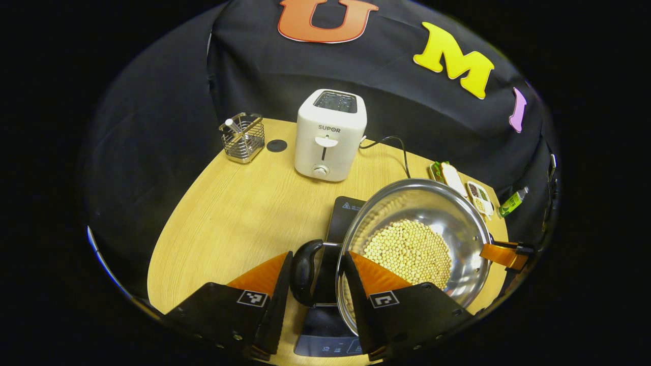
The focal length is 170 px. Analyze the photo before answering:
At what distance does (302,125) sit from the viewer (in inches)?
9.49

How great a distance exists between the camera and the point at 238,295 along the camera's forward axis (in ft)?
0.200

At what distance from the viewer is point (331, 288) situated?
0.538 feet

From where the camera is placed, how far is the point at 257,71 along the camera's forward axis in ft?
1.160

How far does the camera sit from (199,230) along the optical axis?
208mm

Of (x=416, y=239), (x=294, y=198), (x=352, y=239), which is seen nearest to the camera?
(x=352, y=239)

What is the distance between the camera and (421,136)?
0.481 m

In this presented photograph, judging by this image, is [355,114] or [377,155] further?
[377,155]

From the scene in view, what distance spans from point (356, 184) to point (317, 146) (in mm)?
133

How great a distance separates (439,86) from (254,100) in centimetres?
61.0

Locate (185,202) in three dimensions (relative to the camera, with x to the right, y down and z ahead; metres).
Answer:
(-0.269, 0.038, 0.231)

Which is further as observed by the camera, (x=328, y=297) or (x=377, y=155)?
(x=377, y=155)

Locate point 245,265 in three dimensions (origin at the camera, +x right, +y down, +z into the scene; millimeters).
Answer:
(-115, 134, 195)

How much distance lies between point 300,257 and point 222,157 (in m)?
0.323

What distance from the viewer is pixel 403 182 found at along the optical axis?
19.5cm

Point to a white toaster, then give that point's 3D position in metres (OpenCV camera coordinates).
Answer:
[330,134], at (0.011, -0.088, 0.239)

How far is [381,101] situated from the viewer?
0.410 metres

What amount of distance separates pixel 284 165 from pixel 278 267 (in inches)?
10.40

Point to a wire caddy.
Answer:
[243, 137]
